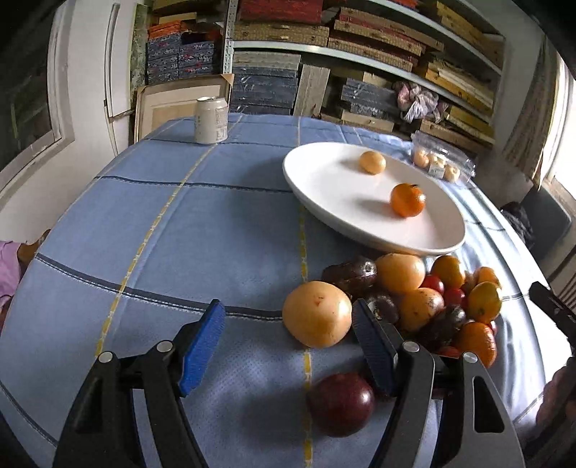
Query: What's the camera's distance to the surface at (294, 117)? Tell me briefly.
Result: Relative to the camera, the surface at (294, 117) sits at a depth of 0.547m.
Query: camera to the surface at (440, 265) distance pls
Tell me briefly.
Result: In this image, the depth of the surface at (440, 265) is roughly 0.180m.
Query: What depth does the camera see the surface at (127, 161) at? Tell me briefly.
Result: From where the picture was taken, the surface at (127, 161) is about 0.287m away.
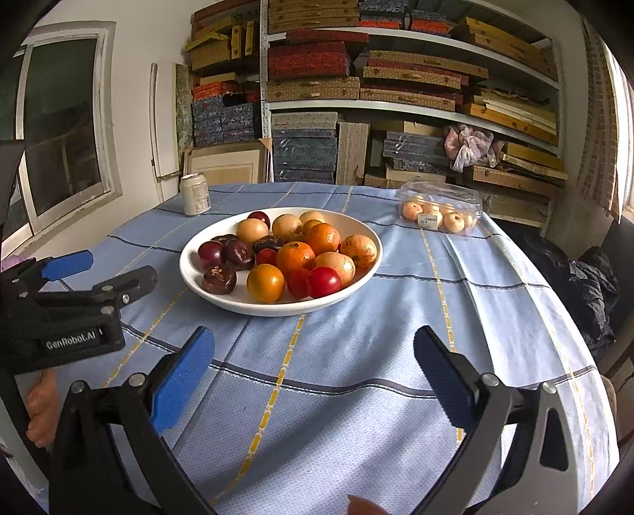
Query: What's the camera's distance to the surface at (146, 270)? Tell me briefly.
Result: Relative to the camera, the surface at (146, 270) sits at a depth of 0.133m.
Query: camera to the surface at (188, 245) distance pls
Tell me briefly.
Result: In this image, the depth of the surface at (188, 245) is roughly 0.299m.
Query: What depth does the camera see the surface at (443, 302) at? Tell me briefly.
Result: From where the picture was taken, the surface at (443, 302) is about 0.251m away.
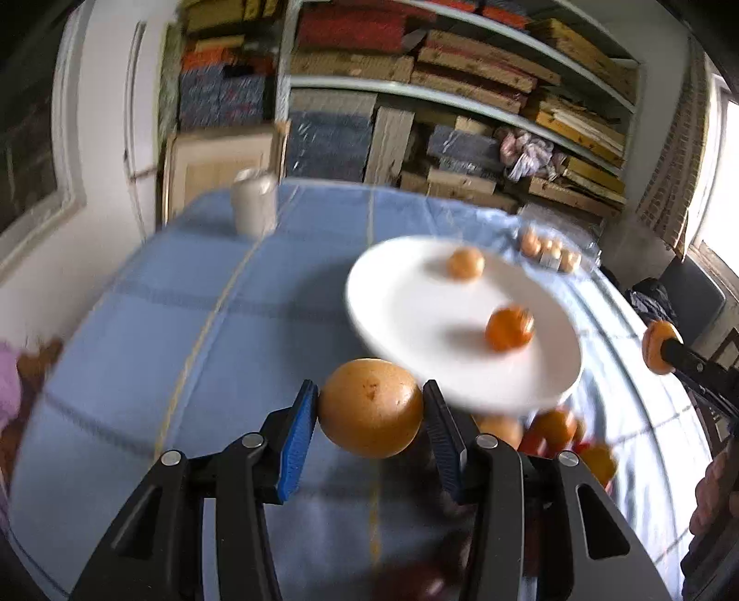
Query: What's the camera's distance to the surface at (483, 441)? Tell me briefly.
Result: Relative to the camera, the surface at (483, 441) sits at a depth of 0.072m.
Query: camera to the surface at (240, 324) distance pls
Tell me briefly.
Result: In this image, the depth of the surface at (240, 324) is roughly 0.251m.
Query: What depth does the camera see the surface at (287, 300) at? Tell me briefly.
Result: From where the picture was taken, the surface at (287, 300) is about 0.286m away.
